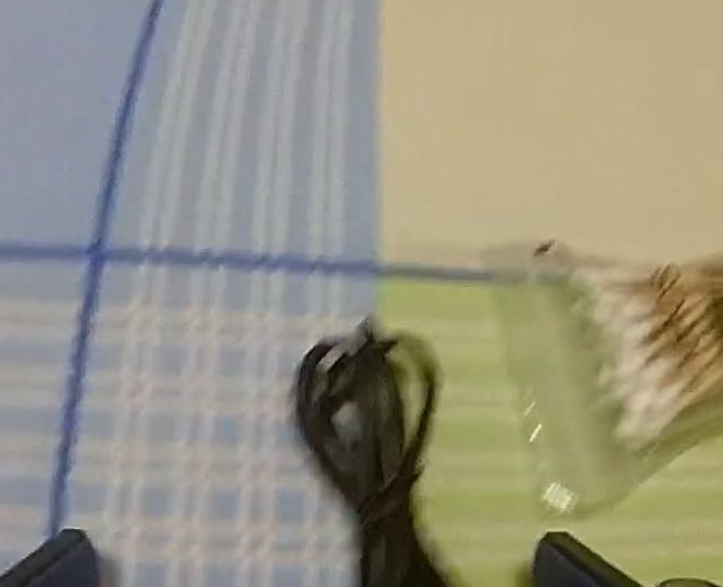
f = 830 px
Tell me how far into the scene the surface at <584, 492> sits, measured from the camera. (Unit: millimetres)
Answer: 186
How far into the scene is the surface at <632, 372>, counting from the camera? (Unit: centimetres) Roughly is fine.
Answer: 19
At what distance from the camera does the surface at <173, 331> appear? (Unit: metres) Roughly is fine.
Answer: 0.19
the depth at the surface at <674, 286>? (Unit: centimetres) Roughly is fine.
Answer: 20
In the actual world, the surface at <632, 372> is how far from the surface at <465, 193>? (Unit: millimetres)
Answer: 69
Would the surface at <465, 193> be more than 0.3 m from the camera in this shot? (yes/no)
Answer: no
